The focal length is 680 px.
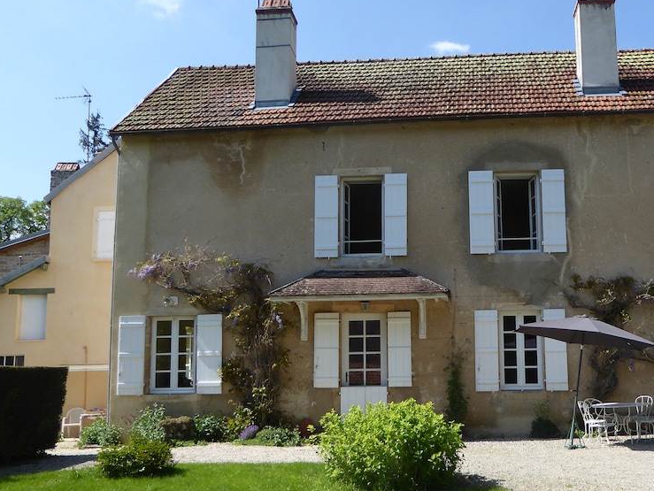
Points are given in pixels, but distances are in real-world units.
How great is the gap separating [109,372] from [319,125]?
577 cm

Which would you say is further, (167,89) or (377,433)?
(167,89)

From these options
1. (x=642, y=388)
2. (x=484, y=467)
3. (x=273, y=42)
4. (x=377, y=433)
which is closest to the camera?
(x=377, y=433)

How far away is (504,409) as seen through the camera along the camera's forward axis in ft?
37.0

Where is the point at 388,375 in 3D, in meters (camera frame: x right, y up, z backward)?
(1.06, -2.26, -11.71)

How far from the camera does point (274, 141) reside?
1297cm

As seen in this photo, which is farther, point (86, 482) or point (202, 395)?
point (202, 395)

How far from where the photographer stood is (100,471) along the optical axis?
787 cm

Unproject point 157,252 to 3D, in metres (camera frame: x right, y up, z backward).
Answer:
(-3.05, -0.15, -12.94)

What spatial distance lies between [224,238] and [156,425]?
11.4ft

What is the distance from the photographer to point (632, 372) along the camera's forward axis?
11078 millimetres

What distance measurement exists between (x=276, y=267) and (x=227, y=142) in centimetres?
254

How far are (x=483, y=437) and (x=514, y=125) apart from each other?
220 inches

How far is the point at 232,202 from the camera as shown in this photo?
12.9m

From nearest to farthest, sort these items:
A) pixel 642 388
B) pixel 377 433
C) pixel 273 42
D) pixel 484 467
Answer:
pixel 377 433 → pixel 484 467 → pixel 642 388 → pixel 273 42

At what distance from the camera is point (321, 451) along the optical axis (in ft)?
24.4

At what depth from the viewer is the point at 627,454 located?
28.6 ft

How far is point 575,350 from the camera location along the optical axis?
11381mm

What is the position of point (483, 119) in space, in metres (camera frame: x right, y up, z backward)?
(2.84, 2.27, -12.24)

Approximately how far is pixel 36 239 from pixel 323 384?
429 inches

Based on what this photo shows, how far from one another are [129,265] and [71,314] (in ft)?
14.0

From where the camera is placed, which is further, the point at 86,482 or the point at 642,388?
the point at 642,388

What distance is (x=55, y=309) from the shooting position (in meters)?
16.4
